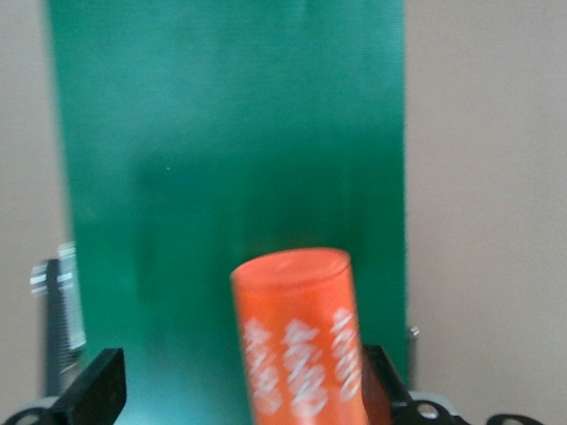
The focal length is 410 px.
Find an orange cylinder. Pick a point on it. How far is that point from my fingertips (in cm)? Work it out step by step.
Where the fingertips would meet: pixel (245, 356), depth ≈ 16.4 cm
Orange cylinder: pixel (299, 345), depth ≈ 14.9 cm
Forward = object depth - fingertip depth = 14.9 - 16.4 = -1.5 cm
Right of the fingertips ≈ 2.1 cm
Down from the fingertips ≈ -1.0 cm
Total distance = √(forward² + right² + down²) = √((-1.5)² + 2.1² + (-1.0)²) = 2.8 cm
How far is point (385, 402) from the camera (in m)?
0.118
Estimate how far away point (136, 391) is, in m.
0.179
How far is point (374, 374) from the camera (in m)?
0.129
